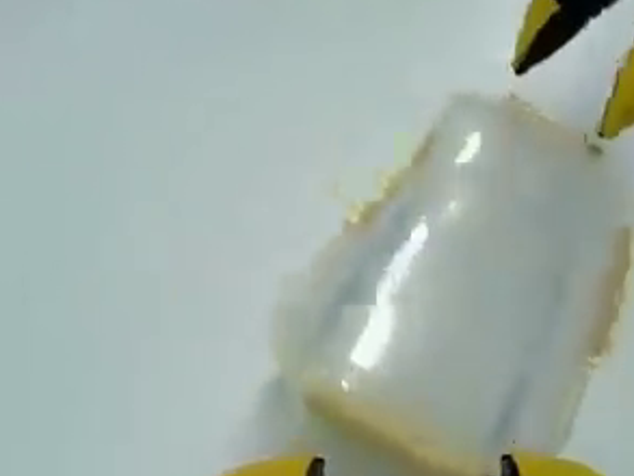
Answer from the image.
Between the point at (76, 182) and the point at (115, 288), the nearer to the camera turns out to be the point at (115, 288).
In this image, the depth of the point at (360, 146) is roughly 29.2 cm.
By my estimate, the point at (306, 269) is 24.0 cm from the camera.
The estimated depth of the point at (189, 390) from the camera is 20.1 cm.
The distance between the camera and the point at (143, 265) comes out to 23.4 cm.
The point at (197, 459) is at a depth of 18.3 cm.
